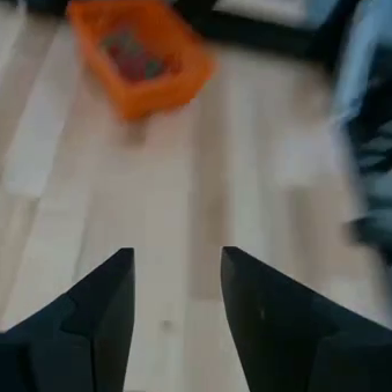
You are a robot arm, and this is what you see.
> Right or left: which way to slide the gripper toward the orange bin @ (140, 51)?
Pretty sure it's left.
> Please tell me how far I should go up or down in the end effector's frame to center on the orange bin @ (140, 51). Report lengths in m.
Offset is 0.069 m up.
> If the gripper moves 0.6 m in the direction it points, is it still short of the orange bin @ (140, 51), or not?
no
